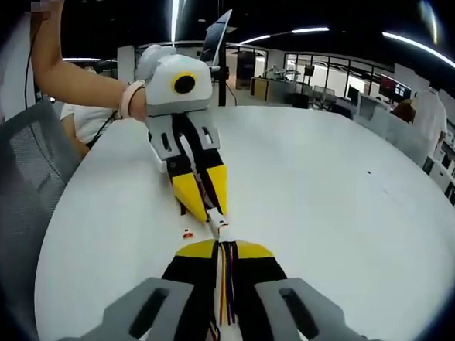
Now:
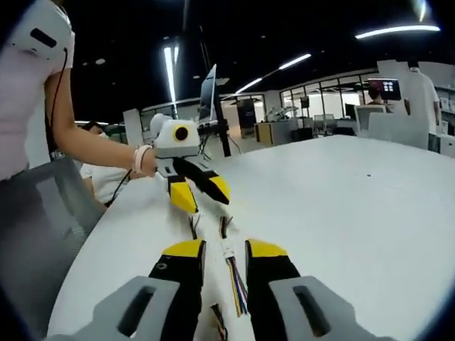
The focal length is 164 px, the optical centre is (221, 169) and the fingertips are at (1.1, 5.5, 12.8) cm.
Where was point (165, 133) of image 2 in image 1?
[161, 81]
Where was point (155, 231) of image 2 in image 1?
[142, 197]
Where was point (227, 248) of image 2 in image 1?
[219, 229]
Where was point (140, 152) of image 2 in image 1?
[129, 93]
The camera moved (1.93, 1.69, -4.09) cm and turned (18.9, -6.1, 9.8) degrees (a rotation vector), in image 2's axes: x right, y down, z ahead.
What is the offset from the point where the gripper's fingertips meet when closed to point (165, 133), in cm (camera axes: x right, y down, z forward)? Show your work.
In image 1: (161, 81)
Lens distortion: too large to triangulate
Depth by eye ≈ 25.1 cm
Right of the camera ≈ -9.2 cm
Down from the camera ≈ -5.9 cm
Offset = (right, down, depth) - fingertips = (-9.2, -5.9, 25.1) - (1.1, 5.5, 12.8) = (-10.3, -11.4, 12.3) cm
Between the fingers? no
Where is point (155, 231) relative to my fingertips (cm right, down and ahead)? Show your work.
In image 1: (142, 197)
Lens distortion: too large to triangulate
Depth by eye ≈ 23.1 cm
Right of the camera ≈ -10.6 cm
Down from the camera ≈ 9.8 cm
Offset = (right, down, depth) - fingertips = (-10.6, 9.8, 23.1) - (1.1, 5.5, 12.8) = (-11.7, 4.3, 10.3) cm
Between the fingers? no
